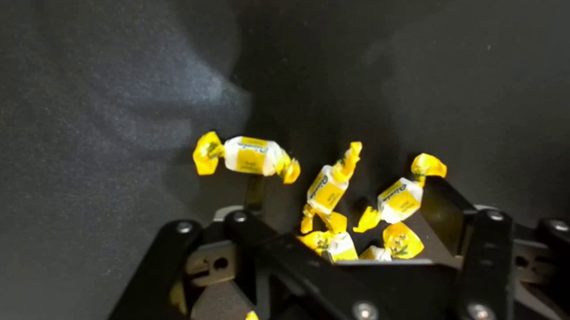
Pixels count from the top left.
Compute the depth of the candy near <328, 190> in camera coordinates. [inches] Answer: About 6.5 in
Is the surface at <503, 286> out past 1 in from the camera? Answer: Yep
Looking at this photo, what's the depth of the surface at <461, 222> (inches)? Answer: About 5.1 in
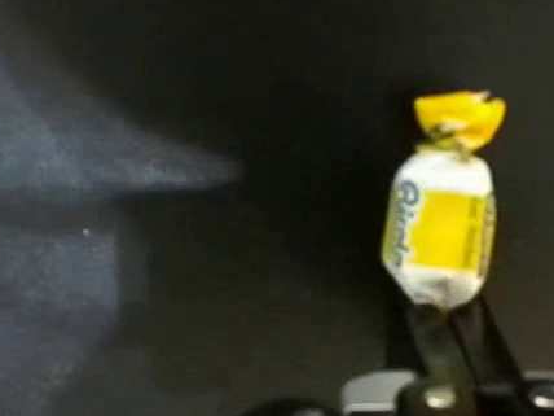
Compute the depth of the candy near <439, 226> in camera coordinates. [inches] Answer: About 6.2 in
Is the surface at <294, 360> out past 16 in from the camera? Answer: Nope
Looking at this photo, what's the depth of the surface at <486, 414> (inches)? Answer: About 5.1 in
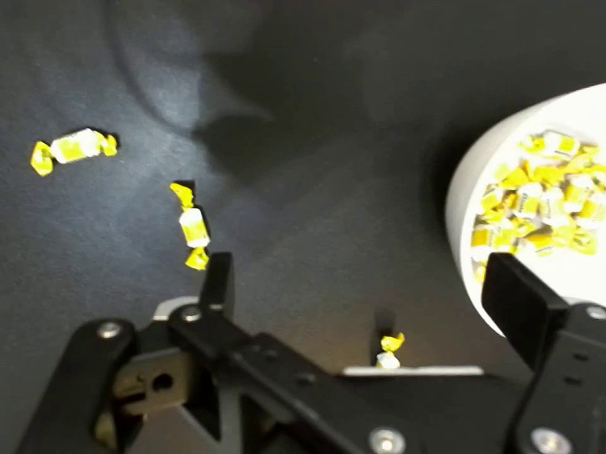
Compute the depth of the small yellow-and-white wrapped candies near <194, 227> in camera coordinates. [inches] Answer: About 11.7 in
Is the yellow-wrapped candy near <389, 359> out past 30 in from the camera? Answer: Nope
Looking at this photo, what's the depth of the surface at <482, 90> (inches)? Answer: About 12.4 in
